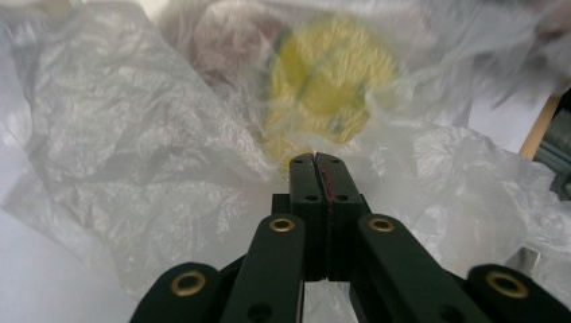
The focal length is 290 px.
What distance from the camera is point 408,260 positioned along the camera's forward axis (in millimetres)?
61

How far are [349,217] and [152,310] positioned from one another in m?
0.053

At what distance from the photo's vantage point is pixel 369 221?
75 mm

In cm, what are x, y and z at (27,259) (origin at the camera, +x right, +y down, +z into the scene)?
(-14.6, 5.5, 16.4)

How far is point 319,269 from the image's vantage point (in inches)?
3.33

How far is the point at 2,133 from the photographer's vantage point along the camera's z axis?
0.190 m

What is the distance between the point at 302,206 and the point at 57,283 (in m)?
0.162

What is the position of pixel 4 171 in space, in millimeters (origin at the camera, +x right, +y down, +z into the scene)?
(-176, 6, 182)

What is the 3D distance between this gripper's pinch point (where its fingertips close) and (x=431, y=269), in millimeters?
61

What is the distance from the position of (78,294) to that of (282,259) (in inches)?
6.16

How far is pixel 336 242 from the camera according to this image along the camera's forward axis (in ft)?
0.272

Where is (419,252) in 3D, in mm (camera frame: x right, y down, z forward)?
(29, 20, 63)

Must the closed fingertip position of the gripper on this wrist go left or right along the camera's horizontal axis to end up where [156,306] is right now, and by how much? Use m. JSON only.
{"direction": "left", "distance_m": 0.033}

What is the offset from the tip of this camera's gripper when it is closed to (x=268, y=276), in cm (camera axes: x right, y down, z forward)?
(-1.3, 1.5, -5.7)

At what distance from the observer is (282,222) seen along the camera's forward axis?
0.076m

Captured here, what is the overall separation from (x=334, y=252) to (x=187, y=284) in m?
0.042

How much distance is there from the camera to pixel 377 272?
0.201 ft

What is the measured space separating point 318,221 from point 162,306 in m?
0.045

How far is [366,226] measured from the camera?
0.073 m

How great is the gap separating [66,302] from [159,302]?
0.488 ft

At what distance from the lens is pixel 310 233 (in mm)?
83
